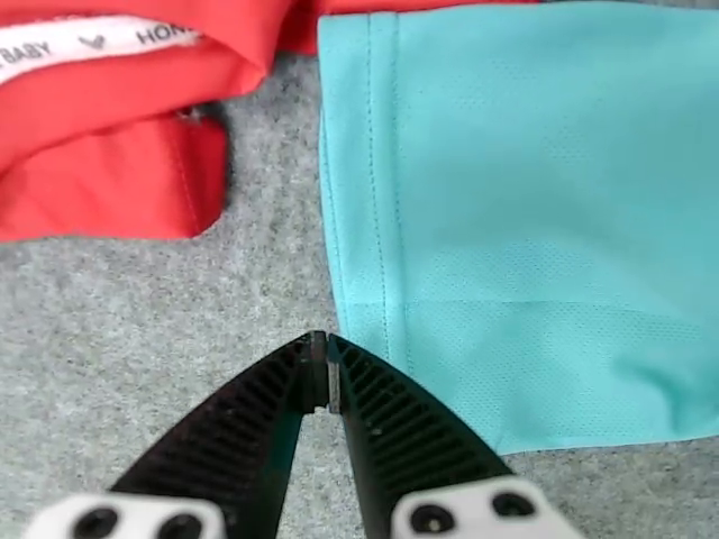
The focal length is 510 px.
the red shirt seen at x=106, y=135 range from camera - 13.1 cm.
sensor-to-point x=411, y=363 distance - 17.8 cm.
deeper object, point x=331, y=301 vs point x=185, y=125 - Point x=331, y=301.
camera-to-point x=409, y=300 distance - 16.8 cm.
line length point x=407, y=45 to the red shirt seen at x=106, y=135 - 8.0 cm.
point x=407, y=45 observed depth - 13.2 cm.
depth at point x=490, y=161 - 15.0 cm.
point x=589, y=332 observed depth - 17.3 cm.
